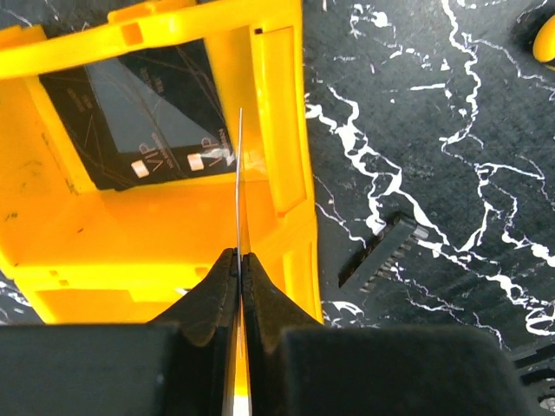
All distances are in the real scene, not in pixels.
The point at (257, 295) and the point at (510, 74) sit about 7.4 inches from each other.
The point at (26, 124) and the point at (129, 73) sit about 2.9 inches from each other.
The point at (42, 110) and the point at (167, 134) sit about 3.2 inches from each other.
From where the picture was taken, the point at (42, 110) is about 8.8 inches away.
